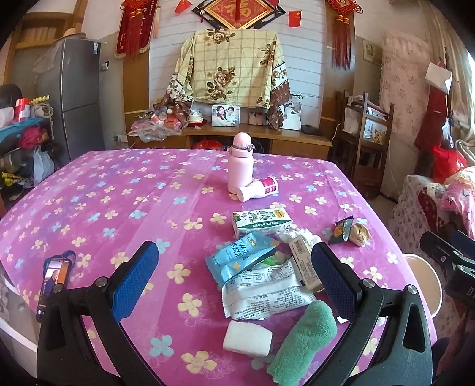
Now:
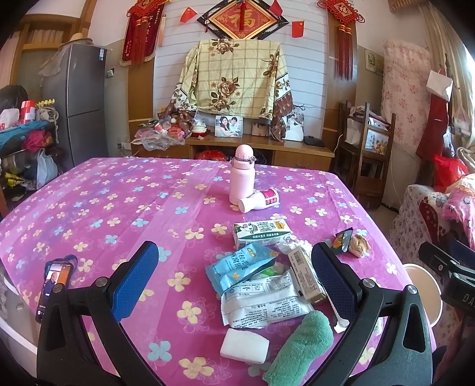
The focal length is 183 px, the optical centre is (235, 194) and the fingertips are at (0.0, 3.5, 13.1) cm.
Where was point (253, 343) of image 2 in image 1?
[255, 335]
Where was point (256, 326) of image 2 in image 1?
[258, 317]
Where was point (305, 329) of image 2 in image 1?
[309, 320]
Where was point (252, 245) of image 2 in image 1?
[252, 234]
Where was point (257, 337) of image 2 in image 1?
[259, 329]
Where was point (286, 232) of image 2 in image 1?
[286, 220]
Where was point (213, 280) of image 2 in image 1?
[213, 271]
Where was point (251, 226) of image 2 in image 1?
[251, 214]
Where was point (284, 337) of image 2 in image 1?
[287, 328]
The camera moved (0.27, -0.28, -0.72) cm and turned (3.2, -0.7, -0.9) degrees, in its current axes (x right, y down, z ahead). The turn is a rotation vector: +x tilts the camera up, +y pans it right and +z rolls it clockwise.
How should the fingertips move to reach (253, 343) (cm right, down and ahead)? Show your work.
Same point in image 1: (255, 335)
Lens distortion: too large to triangulate
Estimated depth ≈ 17.3 cm
Right of the camera ≈ 2.2 cm
Down from the camera ≈ 18.8 cm
Offset = (right, down, depth) - fingertips = (2.2, 18.8, 17.3) - (0.0, 3.5, 13.1) = (2.2, 15.3, 4.2) cm
Between the fingers? no
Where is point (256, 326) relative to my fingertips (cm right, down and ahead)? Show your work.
Same point in image 1: (258, 317)
Lens distortion: too large to triangulate
Estimated depth ≈ 21.7 cm
Right of the camera ≈ 3.0 cm
Down from the camera ≈ 19.4 cm
Offset = (right, down, depth) - fingertips = (3.0, 19.4, 21.7) - (0.0, 3.5, 13.1) = (3.0, 15.9, 8.6) cm
Between the fingers? no
